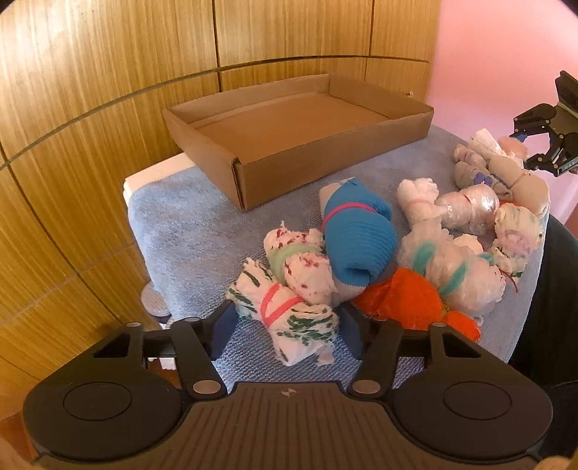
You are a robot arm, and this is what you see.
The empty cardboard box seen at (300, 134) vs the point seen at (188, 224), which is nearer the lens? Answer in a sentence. It's the point seen at (188, 224).
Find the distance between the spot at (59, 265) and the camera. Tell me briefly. 0.365 m, roughly.
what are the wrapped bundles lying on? They're lying on a grey-blue fabric-like surface.
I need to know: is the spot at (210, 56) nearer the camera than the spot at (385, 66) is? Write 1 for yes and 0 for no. 1
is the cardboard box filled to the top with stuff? No, it looks empty.
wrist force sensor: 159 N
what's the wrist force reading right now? 159 N
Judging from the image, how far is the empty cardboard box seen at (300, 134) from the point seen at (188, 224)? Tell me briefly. 0.208 m or so.
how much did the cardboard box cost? can't tell from the photo
